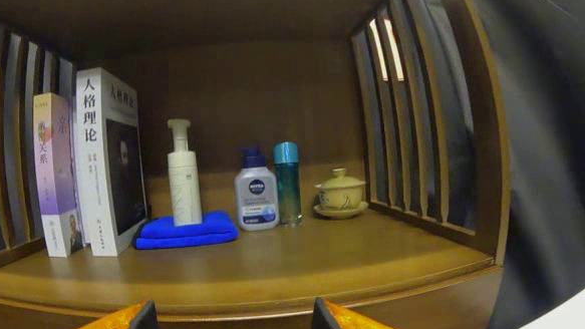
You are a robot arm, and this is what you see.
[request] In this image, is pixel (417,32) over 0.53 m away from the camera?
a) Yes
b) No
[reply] b) No
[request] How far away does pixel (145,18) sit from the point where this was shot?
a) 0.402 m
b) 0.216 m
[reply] a) 0.402 m
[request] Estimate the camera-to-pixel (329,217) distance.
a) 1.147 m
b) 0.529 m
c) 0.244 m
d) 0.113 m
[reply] b) 0.529 m
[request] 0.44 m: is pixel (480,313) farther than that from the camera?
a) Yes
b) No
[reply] b) No
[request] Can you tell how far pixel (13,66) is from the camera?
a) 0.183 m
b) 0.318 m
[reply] b) 0.318 m
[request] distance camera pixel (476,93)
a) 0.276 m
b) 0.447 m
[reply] a) 0.276 m
